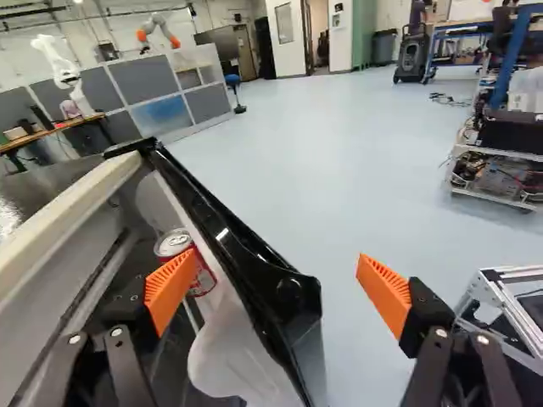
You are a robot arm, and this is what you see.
- pixel [343, 276] camera depth: 1.00 m.
- closest to lens, pixel [132, 214] or pixel [501, 300]: Pixel [501, 300].
- pixel [490, 42] distance from viewpoint: 2.41 m.
- pixel [445, 196] range from camera: 1.34 m.
- nearer to lens (pixel [61, 47] / pixel [412, 190]): Pixel [412, 190].
- pixel [445, 196] ↔ pixel [412, 190] distance: 0.19 m.
